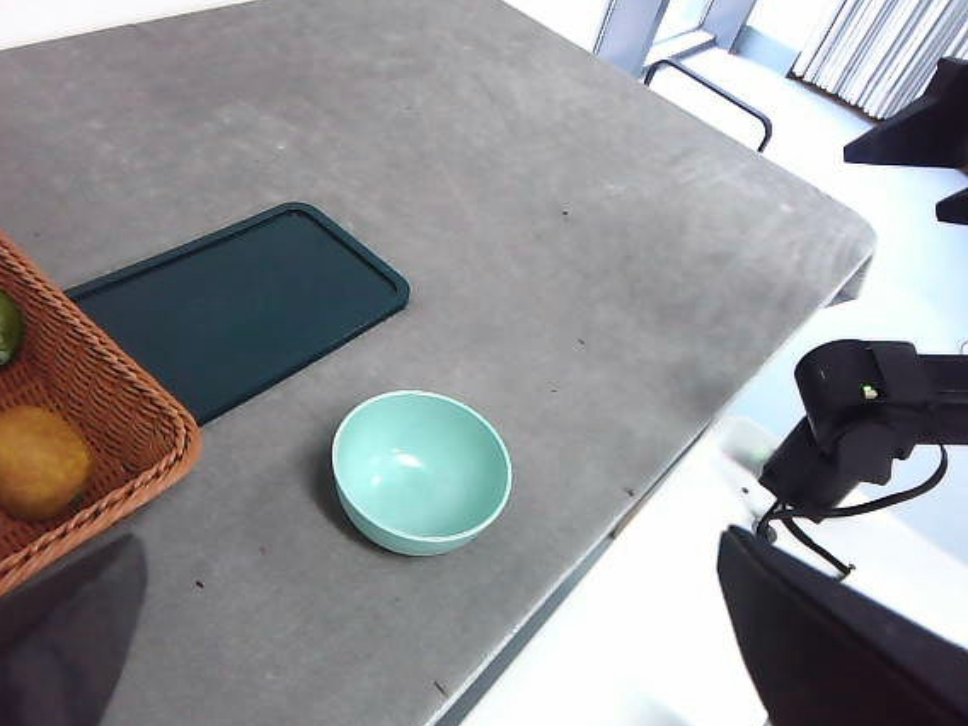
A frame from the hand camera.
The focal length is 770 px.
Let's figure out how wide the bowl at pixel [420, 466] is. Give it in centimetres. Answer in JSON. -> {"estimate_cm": 12.0}
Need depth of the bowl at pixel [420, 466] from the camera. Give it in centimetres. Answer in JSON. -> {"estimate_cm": 57.0}
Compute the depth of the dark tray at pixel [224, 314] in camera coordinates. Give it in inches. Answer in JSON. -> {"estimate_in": 24.7}
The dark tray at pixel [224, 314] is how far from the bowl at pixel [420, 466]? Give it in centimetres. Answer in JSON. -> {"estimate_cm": 20.6}
